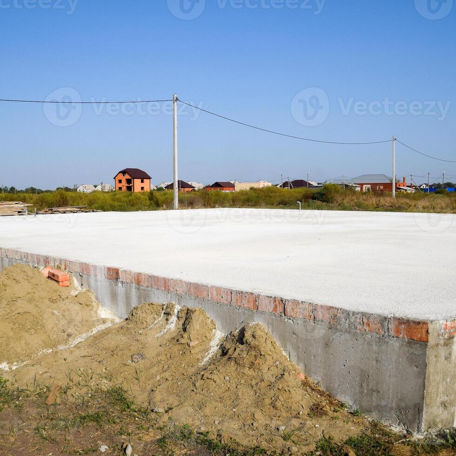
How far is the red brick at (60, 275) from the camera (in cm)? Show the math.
Endpoints: (48, 272), (69, 280)
Actual span ≈ 24.8 cm
Span in pixels = √((69 − 48)² + (280 − 272)²) = 22 px
Focal length ≈ 430 px
Depth = focal length × actual span / span in pixels = 430 × 24.8 / 22 = 484.7 cm
